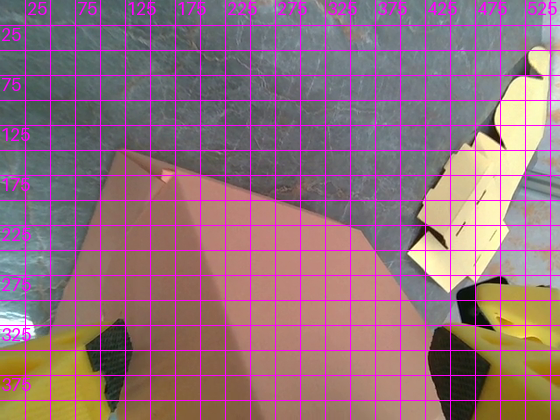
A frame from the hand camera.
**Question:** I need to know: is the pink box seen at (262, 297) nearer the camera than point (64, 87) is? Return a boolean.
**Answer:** True

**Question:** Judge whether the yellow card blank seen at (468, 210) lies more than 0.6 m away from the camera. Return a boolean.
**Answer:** False

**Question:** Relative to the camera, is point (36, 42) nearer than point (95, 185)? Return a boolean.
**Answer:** True

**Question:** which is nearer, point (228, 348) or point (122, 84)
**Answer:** Point (228, 348).

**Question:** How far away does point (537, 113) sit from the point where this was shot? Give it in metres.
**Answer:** Roughly 0.46 m.

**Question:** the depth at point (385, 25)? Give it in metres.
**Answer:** Roughly 0.23 m.

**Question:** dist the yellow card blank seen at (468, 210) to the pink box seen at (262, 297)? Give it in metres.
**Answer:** Roughly 0.37 m.

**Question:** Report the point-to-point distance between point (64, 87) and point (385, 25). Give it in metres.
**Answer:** Roughly 0.20 m.

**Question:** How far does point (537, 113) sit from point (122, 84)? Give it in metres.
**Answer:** Roughly 0.54 m.

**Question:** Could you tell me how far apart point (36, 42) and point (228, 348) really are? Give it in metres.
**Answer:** Roughly 0.12 m.

